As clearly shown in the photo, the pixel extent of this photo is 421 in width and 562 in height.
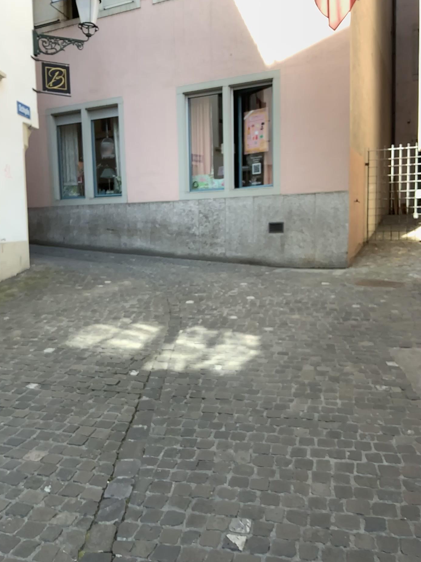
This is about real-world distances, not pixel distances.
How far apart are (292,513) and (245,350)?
2.13 metres

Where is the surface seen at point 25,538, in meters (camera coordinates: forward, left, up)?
(1.99, 0.76, -1.05)

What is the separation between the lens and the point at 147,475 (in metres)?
2.41

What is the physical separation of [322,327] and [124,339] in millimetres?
1886

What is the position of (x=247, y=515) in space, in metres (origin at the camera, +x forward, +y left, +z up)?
(2.08, -0.16, -1.00)

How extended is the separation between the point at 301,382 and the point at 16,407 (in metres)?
1.93

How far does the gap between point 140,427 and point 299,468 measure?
0.98 m

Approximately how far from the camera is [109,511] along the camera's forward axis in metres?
2.15

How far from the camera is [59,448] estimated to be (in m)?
2.66

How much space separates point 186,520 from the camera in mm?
2074

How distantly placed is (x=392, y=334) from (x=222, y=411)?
2.16 meters

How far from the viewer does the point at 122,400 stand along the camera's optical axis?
325cm

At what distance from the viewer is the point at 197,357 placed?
4055 mm

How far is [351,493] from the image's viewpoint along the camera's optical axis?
2.19 metres

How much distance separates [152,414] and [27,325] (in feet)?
8.00

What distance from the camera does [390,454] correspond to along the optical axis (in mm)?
2481

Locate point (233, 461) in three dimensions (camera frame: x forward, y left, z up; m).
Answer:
(2.49, -0.12, -0.92)

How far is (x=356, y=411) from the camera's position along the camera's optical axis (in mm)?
2962
